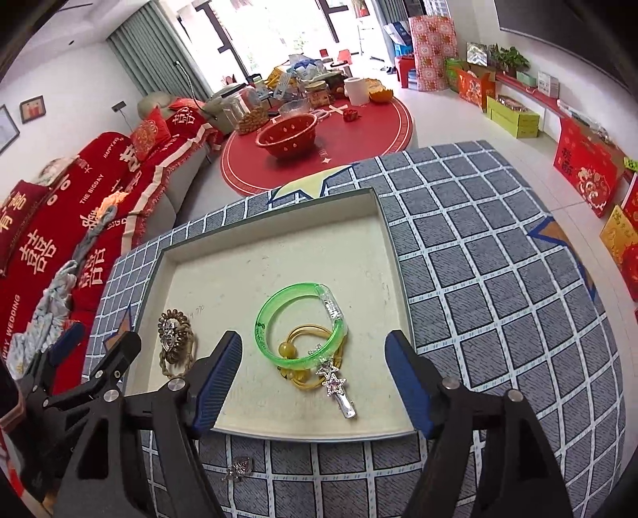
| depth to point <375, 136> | 0.56 m |
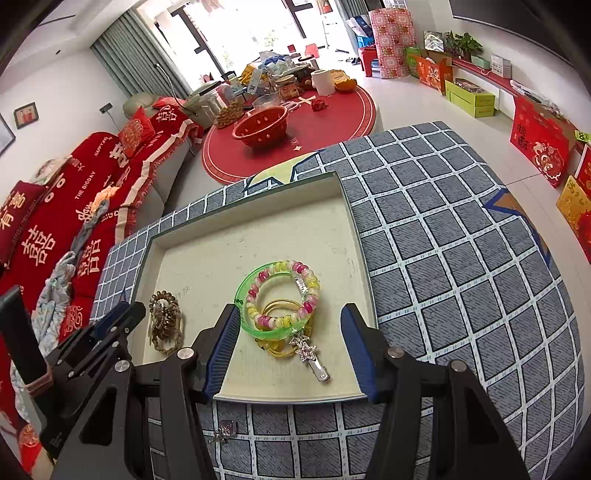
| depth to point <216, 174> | 0.65 m |
